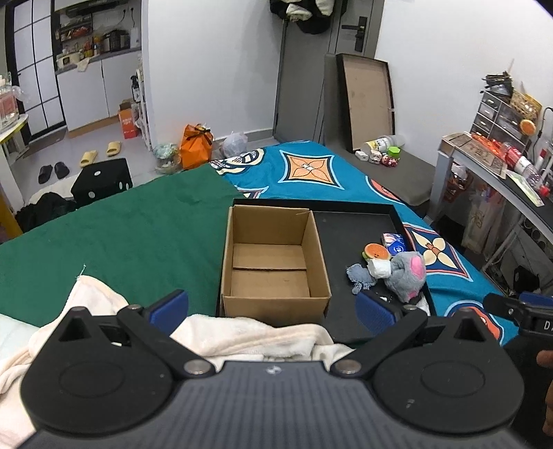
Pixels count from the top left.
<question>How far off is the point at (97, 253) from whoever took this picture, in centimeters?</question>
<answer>51.3 cm</answer>
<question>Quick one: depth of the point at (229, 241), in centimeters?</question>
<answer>43.7 cm</answer>
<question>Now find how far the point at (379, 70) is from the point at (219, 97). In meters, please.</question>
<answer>1.048 m</answer>
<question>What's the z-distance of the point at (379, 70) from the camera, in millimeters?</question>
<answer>948 mm</answer>
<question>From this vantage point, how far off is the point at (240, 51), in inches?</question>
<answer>54.7 in</answer>
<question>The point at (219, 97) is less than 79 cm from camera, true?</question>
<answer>no</answer>
